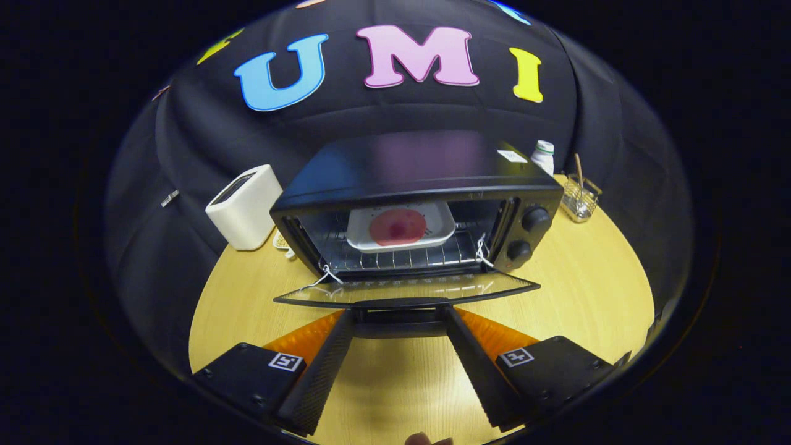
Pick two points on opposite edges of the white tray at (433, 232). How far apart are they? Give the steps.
Physical size ≈ 15.0 cm
Opposite edges: (345, 233), (454, 222)
Size in the image = √((454 - 345)² + (233 - 222)²) = 110 px
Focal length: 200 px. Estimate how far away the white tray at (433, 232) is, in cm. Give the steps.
Distance from the camera = focal length × physical size / size in the image = 200 × 15.0 / 110 = 27.3 cm
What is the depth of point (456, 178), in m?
0.168
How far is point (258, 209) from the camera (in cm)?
37.4
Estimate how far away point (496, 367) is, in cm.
6.2
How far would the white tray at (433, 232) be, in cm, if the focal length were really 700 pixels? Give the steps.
Distance from the camera = focal length × physical size / size in the image = 700 × 15.0 / 110 = 95.5 cm
